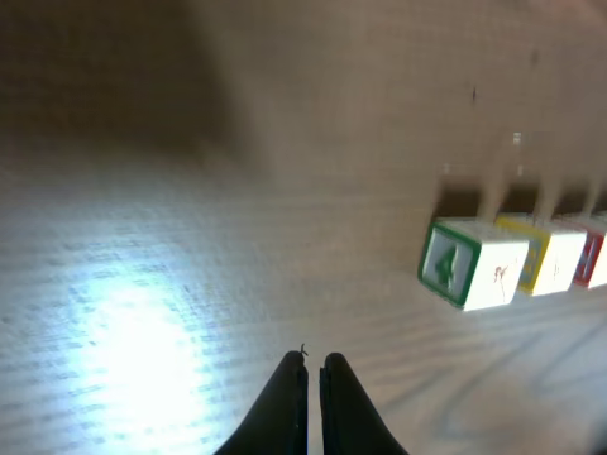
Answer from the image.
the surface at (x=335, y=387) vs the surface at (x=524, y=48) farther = The surface at (x=524, y=48).
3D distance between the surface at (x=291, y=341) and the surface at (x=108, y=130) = 4 inches.
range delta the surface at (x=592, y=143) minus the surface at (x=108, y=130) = 4 inches.
